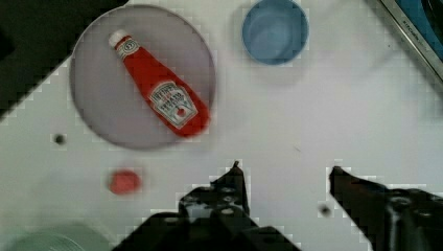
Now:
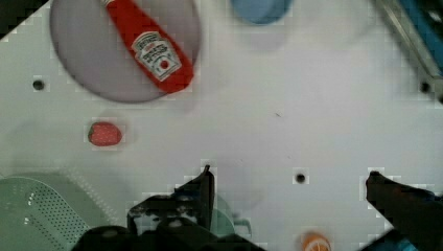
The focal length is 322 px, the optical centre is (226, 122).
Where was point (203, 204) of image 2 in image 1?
on the gripper
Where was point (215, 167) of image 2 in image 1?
hidden
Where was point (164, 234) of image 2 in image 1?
on the gripper
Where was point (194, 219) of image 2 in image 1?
on the gripper
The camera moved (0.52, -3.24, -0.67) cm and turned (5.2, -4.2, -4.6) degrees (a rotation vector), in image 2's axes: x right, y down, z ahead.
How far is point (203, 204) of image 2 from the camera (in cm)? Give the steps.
Match in image 1: it moves with the camera, so can't triangulate
Depth ≈ 11.9 cm
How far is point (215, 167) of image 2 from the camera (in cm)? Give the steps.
Match in image 1: hidden, so can't triangulate
Depth ≈ 53.7 cm
